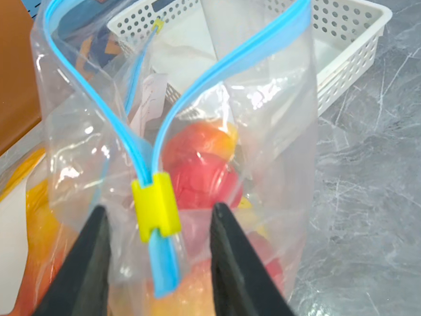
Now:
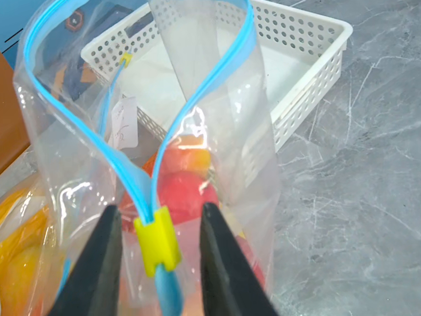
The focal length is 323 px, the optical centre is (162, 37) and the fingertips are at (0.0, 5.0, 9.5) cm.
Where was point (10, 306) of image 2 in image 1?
[36, 248]
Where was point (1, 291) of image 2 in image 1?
[28, 234]
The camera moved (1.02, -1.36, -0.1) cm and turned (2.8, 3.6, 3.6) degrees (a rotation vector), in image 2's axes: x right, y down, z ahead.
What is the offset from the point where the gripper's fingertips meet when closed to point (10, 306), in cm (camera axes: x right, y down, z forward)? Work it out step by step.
Match in image 1: (36, 248)
Lens distortion: small, but non-square pixels can throw off triangulation
Depth: about 25.1 cm
Right of the camera: about -11.8 cm
Down from the camera: about 19.6 cm
Offset = (right, down, depth) - fingertips = (-11.8, 19.6, 25.1) - (0.0, 5.0, 9.5) = (-11.8, 14.6, 15.6) cm
Between the fingers? no
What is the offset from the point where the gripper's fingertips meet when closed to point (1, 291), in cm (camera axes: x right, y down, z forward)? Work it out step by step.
Match in image 1: (28, 234)
Lens distortion: small, but non-square pixels can throw off triangulation
Depth: about 26.0 cm
Right of the camera: about -13.0 cm
Down from the camera: about 19.1 cm
Offset = (right, down, depth) - fingertips = (-13.0, 19.1, 26.0) - (0.0, 5.0, 9.5) = (-13.0, 14.1, 16.5) cm
Between the fingers? no
